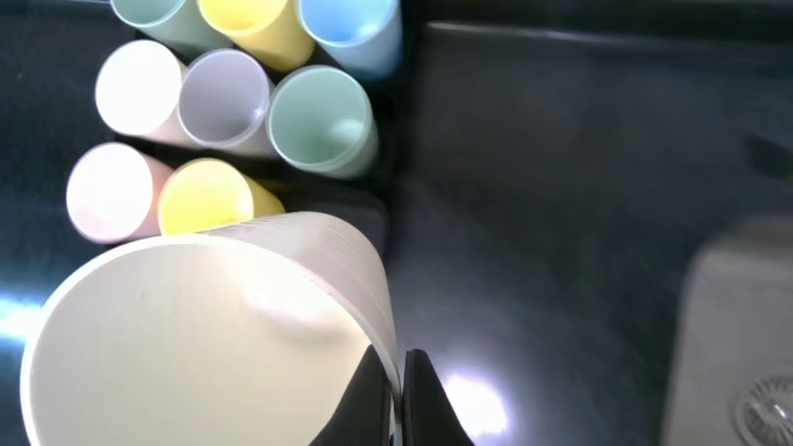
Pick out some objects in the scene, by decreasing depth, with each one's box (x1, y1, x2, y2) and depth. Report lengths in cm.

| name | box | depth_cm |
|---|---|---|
| green cup | [268, 66, 378, 180] | 32.6 |
| pink cup | [67, 142, 172, 244] | 30.9 |
| yellow cup | [198, 0, 315, 71] | 29.9 |
| yellow cup | [159, 159, 285, 235] | 29.8 |
| blue cup | [297, 0, 403, 81] | 28.0 |

